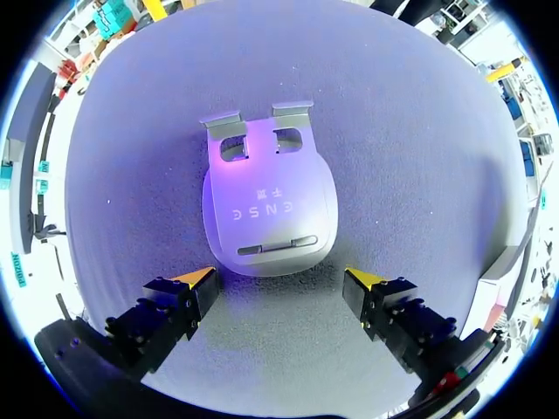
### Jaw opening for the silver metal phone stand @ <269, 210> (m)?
about 0.083m

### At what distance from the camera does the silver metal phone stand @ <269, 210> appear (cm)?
about 9.2cm

